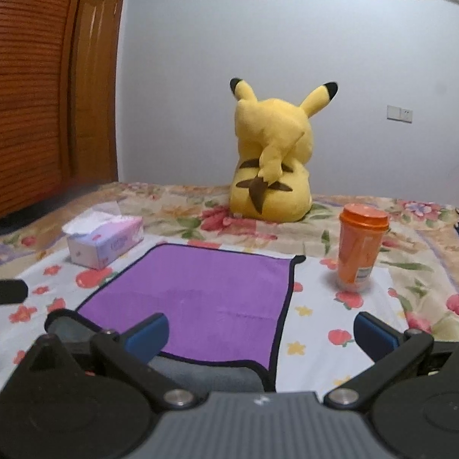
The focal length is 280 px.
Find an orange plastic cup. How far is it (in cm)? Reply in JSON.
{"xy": [365, 225], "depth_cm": 39.4}
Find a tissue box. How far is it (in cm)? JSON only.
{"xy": [98, 249], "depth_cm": 44.1}
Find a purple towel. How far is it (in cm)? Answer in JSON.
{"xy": [224, 302], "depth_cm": 39.9}
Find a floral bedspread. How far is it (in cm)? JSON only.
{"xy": [447, 293], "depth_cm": 47.1}
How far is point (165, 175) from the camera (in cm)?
188.2
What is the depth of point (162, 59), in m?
1.520
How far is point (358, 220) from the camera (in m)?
0.401
